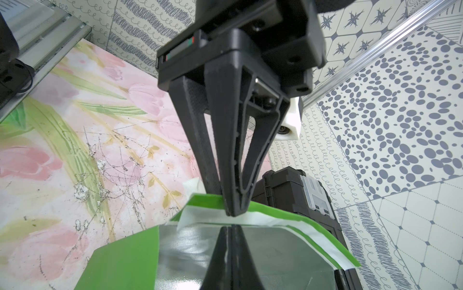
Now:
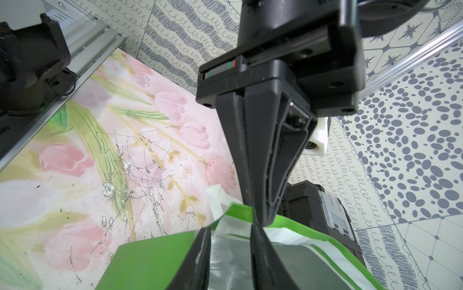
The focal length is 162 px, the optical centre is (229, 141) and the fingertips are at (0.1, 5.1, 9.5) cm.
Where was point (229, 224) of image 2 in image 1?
[195, 214]
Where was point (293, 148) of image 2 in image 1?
[266, 131]
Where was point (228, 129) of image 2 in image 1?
[183, 116]
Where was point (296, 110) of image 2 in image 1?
[264, 88]
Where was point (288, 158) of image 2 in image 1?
[260, 142]
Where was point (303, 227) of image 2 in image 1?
[276, 210]
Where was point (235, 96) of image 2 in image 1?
[185, 80]
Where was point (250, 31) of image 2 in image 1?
[207, 3]
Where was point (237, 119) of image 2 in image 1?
[189, 105]
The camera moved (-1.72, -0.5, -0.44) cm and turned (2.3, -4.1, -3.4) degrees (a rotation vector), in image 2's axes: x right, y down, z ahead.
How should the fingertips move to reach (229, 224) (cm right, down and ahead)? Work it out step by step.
Match in image 1: (195, 214)
Lens distortion: small
With the camera's turn undone = (195, 214) rotated by (-2.3, 4.1, 3.4) degrees = (202, 219)
Parallax in x = 202 - 229 = -27 px
Pixels from centre = 202 - 229 = -27 px
Depth = (focal length · move right - pixels from centre · move ahead) / parallax = (162 · (-1.72) - (-27) · (-0.44)) / (-27) = (-278.64 - 11.88) / (-27) = -290.52 / (-27) = 10.8 cm
Right of the camera ≈ 0.0 cm
Down from the camera ≈ 5.1 cm
Offset = (right, down, depth) - fingertips = (0.0, 5.1, 10.8) - (0.1, 5.1, 9.5) = (-0.1, 0.0, 1.3) cm
If I closed now, would that point be between the fingertips? maybe
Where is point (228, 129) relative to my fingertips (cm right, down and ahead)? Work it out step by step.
Match in image 1: (183, 116)
Lens distortion: small
With the camera's turn undone = (183, 116) rotated by (-2.3, 4.1, 3.4) degrees = (197, 121)
Parallax in x = 197 - 228 = -31 px
Pixels from centre = 197 - 229 = -32 px
Depth = (focal length · move right - pixels from centre · move ahead) / parallax = (162 · (-1.72) - (-32) · (-0.44)) / (-31) = (-278.64 - 14.08) / (-31) = -292.72 / (-31) = 9.4 cm
Right of the camera = (x - centre x) · depth / focal length = (228 - 229) · 9.4 / 162 = -0.1 cm
Down from the camera = (y - centre y) · depth / focal length = (129 - 141) · 9.4 / 162 = -0.7 cm
Offset = (right, down, depth) - fingertips = (-0.1, -0.7, 9.4) - (0.1, 5.1, 9.5) = (-0.2, -5.8, -0.1) cm
If I closed now, would that point be between the fingertips? no
